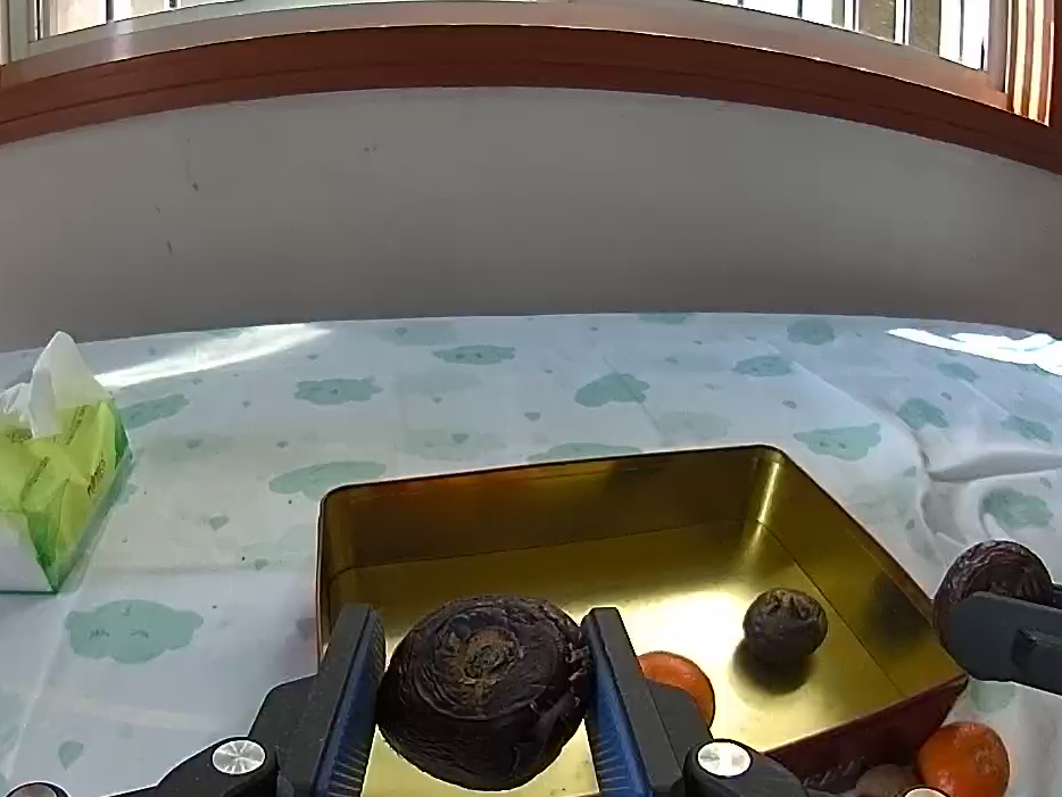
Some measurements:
Counting the small dark fruit at (787,624) and the dark wrinkled fruit at (483,691), how many lie further right in the image than the dark wrinkled fruit at (483,691): one or none?
one

Pulled directly away from the camera, would the dark wrinkled fruit at (483,691) lead the way ahead of the small dark fruit at (787,624)?
no

If this scene were split into depth-ordered layers for compositing, would the layer for the small dark fruit at (787,624) sit above the layer for the dark wrinkled fruit at (483,691)?
no

To close the gap between the dark wrinkled fruit at (483,691) and the small dark fruit at (787,624) by moving only the dark wrinkled fruit at (483,691), which way should the arm slide it in the image, left or right?
right

